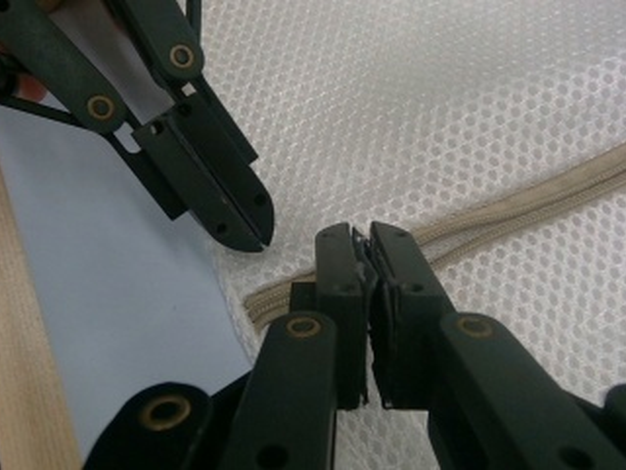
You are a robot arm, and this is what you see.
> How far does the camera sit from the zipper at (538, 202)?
4.5 inches
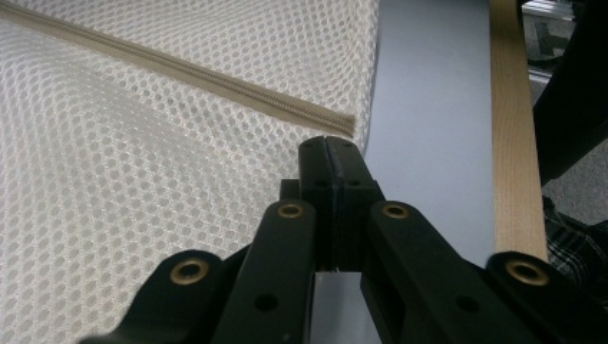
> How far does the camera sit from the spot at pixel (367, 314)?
3.7 inches
